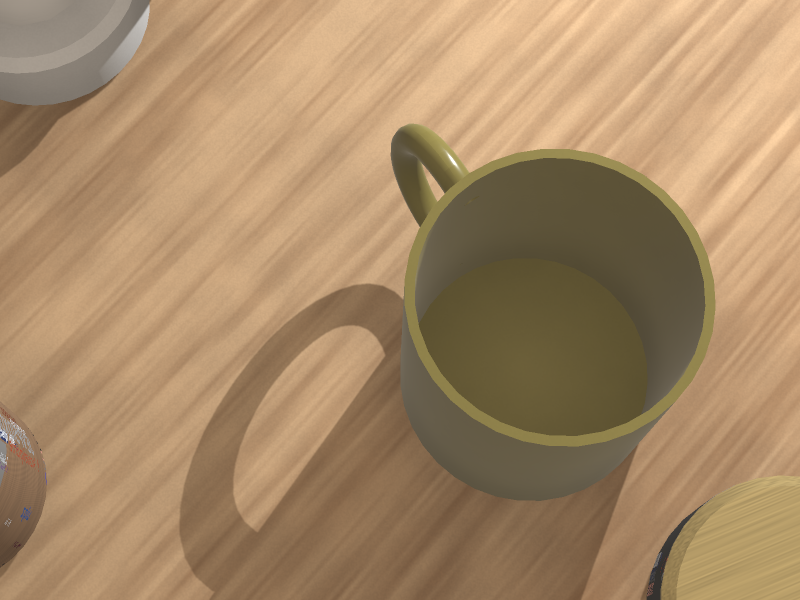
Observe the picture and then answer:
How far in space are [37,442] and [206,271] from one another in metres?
0.084

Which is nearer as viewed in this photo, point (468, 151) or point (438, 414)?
point (438, 414)

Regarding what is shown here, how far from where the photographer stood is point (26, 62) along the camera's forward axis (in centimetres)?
50.7

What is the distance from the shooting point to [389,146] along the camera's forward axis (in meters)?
0.535

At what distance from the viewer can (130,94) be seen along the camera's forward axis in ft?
1.772

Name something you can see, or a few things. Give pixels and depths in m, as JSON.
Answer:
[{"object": "mug", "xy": [544, 313], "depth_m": 0.513}]

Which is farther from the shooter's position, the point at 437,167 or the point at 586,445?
the point at 437,167

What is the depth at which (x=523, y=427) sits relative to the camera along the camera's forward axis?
501 millimetres

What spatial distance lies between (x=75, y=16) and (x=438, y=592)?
23.8cm

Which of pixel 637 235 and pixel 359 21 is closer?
pixel 637 235

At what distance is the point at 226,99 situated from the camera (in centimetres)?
54.0

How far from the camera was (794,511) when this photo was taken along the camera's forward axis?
463 mm

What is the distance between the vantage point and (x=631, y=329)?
512 millimetres

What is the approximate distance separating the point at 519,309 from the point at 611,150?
0.073 m

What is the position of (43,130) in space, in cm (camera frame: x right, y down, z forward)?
(-13.2, -6.3, 53.6)

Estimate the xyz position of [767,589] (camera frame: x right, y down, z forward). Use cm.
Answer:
(11.6, 9.2, 45.6)

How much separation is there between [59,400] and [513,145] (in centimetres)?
18.9

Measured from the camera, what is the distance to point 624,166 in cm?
42.9
